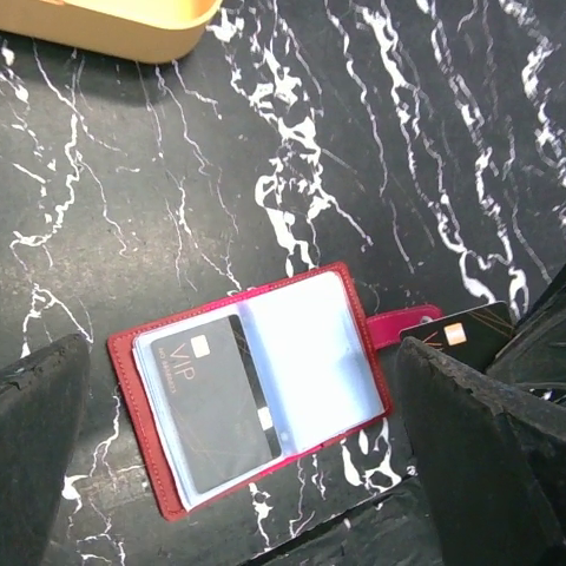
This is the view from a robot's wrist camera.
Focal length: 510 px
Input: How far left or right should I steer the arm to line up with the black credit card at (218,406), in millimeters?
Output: left: 14 millimeters
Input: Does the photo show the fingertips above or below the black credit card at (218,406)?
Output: above
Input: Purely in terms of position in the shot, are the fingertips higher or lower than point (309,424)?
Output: higher
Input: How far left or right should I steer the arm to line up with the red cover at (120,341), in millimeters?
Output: left: 66 millimeters
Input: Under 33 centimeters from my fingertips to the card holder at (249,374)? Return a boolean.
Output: true
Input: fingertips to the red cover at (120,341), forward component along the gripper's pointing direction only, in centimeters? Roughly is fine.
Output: 7 centimeters
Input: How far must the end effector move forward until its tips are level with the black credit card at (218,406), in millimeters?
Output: 48 millimeters
